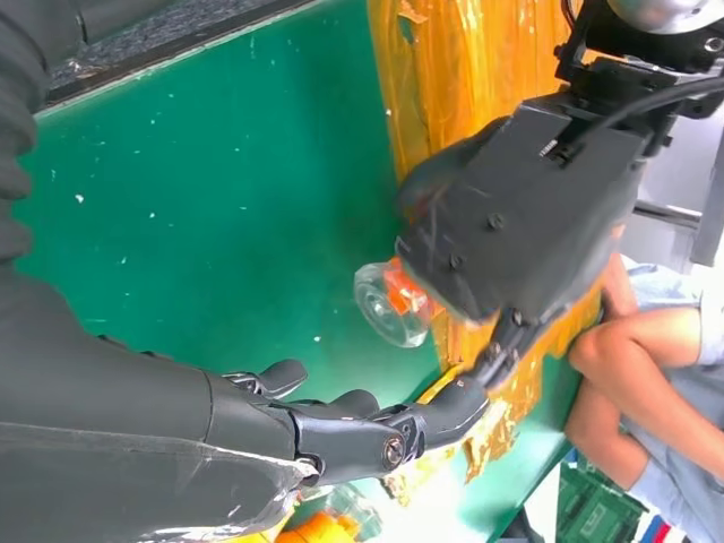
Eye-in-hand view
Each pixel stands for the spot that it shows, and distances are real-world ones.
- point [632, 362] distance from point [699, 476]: 18.4 cm
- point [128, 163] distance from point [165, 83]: 4.0 cm
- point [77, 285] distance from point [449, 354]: 32.8 cm
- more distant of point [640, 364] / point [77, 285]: point [640, 364]
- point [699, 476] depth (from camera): 64.5 cm
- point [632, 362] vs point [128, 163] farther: point [632, 362]
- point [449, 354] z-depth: 46.0 cm
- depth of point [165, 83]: 21.9 cm
